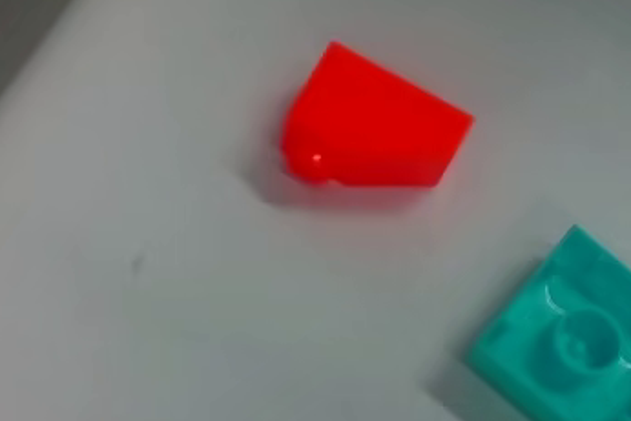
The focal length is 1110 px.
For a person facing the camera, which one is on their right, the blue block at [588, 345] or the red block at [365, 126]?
The red block
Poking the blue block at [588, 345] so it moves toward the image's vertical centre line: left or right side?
Right
